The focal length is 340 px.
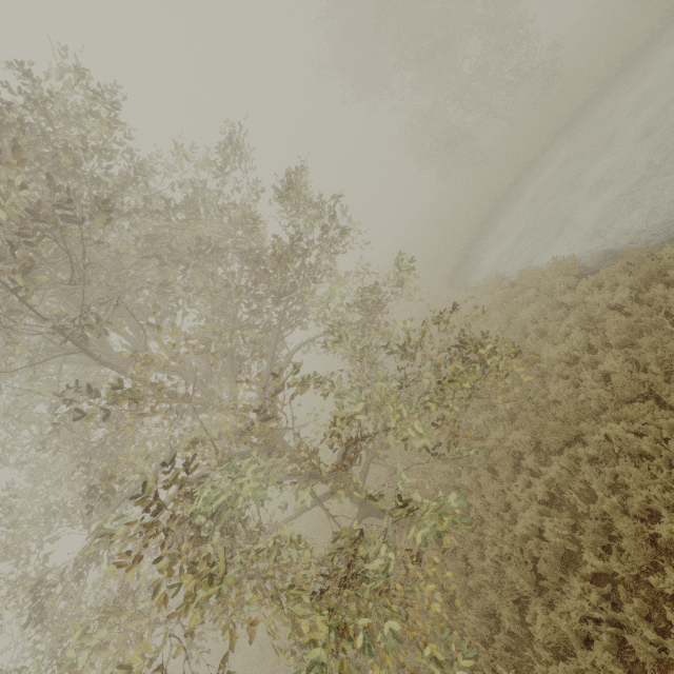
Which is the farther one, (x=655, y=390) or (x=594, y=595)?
(x=655, y=390)

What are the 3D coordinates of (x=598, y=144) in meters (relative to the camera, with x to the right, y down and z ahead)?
(12.06, -8.86, 15.53)

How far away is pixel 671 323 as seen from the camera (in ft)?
23.9

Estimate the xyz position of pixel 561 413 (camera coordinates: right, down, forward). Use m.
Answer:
(4.90, 1.66, 7.35)

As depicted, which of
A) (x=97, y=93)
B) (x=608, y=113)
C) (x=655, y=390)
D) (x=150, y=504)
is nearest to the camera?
(x=150, y=504)

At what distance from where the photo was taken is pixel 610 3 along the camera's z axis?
2700cm

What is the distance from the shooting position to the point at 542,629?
5.44 m

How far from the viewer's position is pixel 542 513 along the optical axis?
22.7 feet

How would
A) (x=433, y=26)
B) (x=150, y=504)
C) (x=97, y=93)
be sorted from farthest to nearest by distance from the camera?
1. (x=433, y=26)
2. (x=97, y=93)
3. (x=150, y=504)

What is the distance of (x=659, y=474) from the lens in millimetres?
5805

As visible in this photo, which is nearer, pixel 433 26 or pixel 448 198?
pixel 433 26

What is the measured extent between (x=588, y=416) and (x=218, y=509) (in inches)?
302

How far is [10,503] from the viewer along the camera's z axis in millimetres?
7547

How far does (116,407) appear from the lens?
760 cm

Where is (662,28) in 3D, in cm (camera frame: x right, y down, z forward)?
(1671, -1580, 1728)

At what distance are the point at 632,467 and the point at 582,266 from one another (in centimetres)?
744

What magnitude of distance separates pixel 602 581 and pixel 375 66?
1361 inches

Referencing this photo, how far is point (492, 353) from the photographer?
6754mm

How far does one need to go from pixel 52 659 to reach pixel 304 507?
5126mm

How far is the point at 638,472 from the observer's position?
5754 mm

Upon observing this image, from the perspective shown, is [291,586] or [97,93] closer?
[291,586]

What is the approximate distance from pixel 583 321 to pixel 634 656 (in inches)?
275
